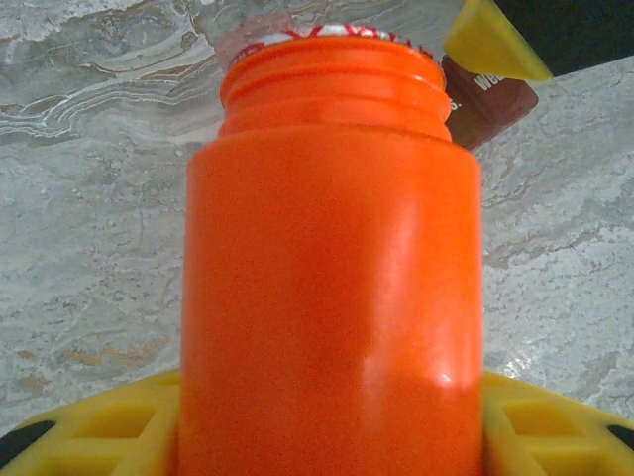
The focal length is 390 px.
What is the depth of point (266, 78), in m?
0.06
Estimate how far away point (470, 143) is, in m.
0.16
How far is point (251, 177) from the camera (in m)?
0.06
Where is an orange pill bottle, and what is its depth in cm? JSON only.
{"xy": [332, 258], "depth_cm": 5.4}
